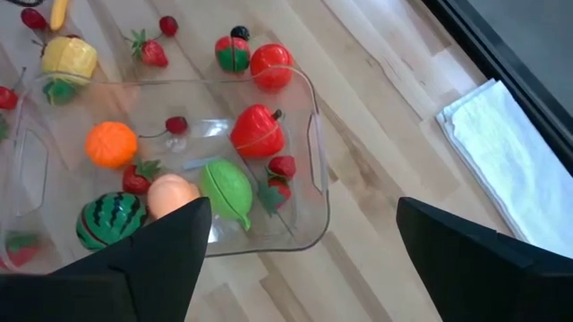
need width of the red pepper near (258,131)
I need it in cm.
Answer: ~5.5 centimeters.
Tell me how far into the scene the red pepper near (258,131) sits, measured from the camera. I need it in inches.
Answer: ~12.1 inches.
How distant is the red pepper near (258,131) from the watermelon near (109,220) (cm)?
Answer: ~16.3 centimeters.
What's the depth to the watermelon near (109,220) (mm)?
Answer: ~266 millimeters.
